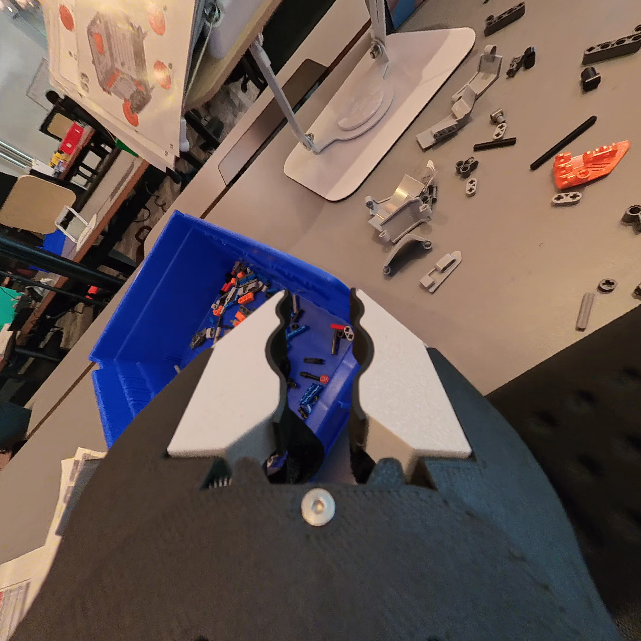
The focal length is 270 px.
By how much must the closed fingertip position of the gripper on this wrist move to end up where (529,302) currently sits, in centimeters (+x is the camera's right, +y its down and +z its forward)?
(14.2, 0.4, 3.2)

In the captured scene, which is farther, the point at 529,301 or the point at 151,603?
the point at 529,301

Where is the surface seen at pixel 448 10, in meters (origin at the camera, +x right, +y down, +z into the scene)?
(0.152, -0.366, 0.318)

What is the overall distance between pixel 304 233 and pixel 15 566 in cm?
89.0

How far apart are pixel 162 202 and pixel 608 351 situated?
325.7 centimetres

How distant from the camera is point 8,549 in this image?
0.600 meters

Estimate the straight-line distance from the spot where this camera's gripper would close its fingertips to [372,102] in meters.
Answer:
0.310

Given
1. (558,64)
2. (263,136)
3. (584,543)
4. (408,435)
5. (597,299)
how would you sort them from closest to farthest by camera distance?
(408,435) < (584,543) < (597,299) < (558,64) < (263,136)

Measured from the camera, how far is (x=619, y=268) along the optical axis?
0.535ft

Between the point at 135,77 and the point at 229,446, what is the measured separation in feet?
0.964

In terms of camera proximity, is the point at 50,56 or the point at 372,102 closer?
the point at 50,56

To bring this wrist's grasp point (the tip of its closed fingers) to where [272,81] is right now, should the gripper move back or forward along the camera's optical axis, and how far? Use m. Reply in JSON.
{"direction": "forward", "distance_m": 0.117}

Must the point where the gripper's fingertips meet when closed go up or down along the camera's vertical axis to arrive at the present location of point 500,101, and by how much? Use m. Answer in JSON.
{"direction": "up", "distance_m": 0.183}

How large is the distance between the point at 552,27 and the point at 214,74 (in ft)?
0.978

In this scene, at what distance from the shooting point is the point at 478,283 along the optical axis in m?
0.205

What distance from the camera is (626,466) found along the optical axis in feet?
0.408

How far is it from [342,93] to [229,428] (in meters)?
0.470

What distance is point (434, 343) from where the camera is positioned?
21.0 centimetres

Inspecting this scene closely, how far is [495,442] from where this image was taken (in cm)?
6.4

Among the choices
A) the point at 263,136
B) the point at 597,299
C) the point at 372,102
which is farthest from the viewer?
the point at 263,136

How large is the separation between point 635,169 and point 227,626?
0.292 m

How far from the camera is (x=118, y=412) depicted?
266mm

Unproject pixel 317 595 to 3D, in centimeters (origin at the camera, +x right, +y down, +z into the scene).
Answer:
(0.0, 4.1, 4.0)

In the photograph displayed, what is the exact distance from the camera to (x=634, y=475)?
0.123 m

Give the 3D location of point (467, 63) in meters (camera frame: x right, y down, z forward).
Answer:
(0.152, -0.266, 0.278)

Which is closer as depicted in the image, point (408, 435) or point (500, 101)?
point (408, 435)

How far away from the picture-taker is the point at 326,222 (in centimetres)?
32.1
